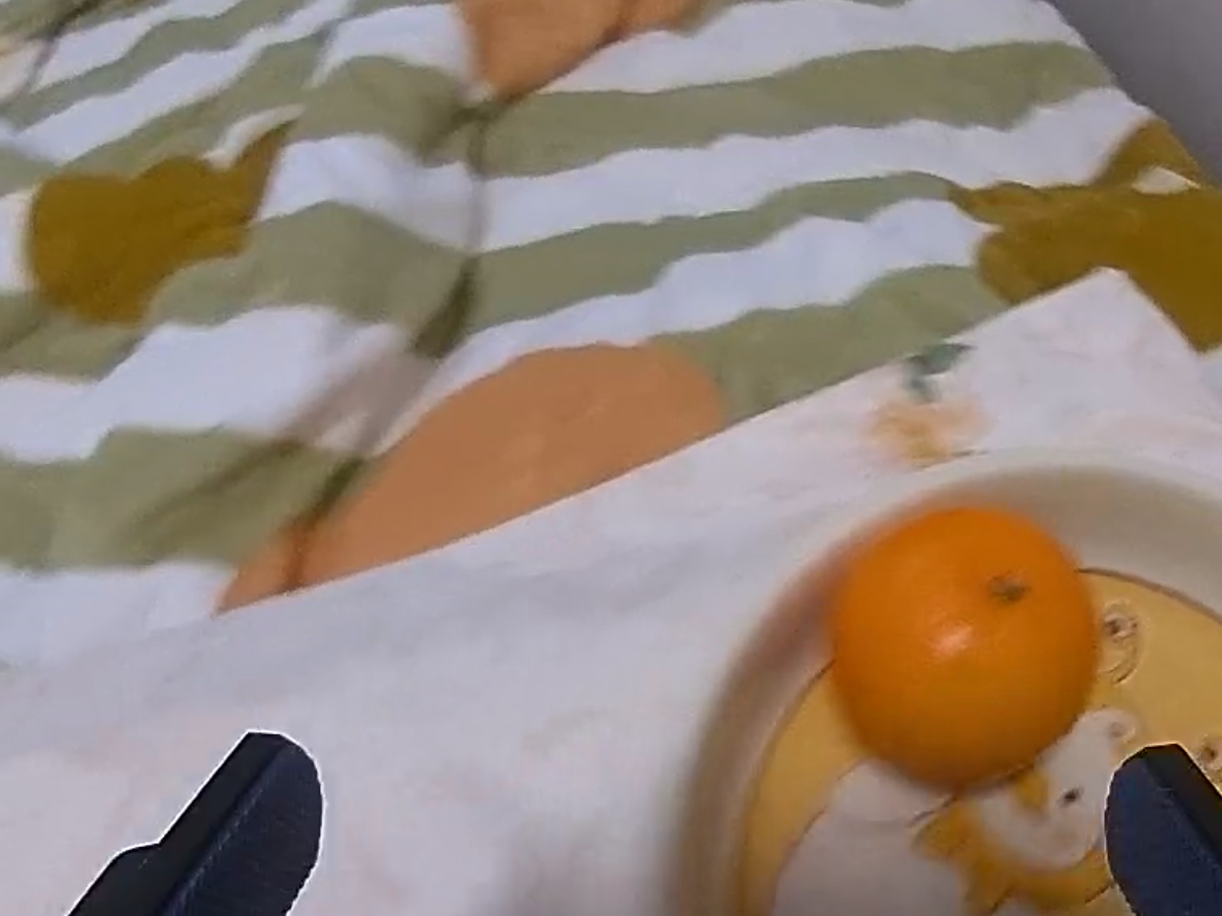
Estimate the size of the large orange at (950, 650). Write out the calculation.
True size ≈ 5.4 cm
Endpoints: (840, 702), (1085, 587)
Size in the image = √((1085 - 840)² + (702 - 587)²) = 271 px
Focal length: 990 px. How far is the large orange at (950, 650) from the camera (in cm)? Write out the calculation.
Depth = focal length · true size / size in the image = 990 · 5.4 / 271 = 19.7 cm
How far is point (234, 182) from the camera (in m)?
0.536
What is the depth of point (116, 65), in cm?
65.1
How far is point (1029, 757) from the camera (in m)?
0.191
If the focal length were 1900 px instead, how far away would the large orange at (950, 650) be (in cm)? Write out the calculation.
Depth = focal length · true size / size in the image = 1900 · 5.4 / 271 = 37.9 cm
